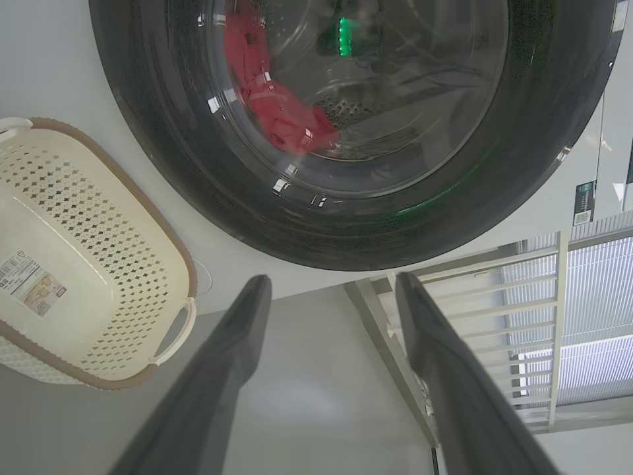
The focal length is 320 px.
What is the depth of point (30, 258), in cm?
41.3
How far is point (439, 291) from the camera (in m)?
1.860
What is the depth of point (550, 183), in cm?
39.9
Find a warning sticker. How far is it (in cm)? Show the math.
Position in the image: (20, 276)
Edges: (2, 262), (53, 304)
Span in pixels = sqrt((53 - 2)^2 + (304 - 262)^2) = 66 px
Real span: about 7.8 cm
Distance from the camera = focal length * real span / span in pixels = 320 * 7.8 / 66 = 37.8 cm
